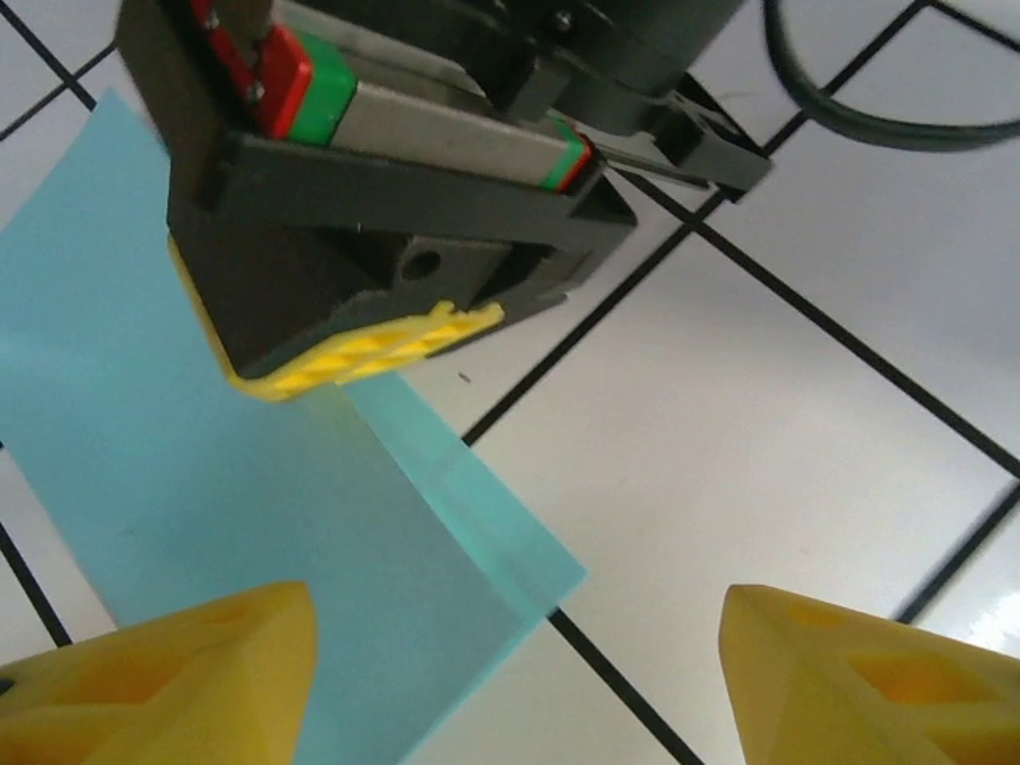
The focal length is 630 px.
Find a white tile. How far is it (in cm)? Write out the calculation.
Location: (710, 447)
Endpoints: (583, 627), (855, 361)
Size in pixels = sqrt((855 - 583)^2 + (627 - 361)^2) = 380 px
Real size: about 9.4 cm
Depth = focal length * real size / size in pixels = 630 * 9.4 / 380 = 15.6 cm
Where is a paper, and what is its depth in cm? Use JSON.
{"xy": [188, 493], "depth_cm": 17.2}
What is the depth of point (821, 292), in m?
0.163
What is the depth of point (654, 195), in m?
0.177
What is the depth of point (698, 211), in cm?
17.4
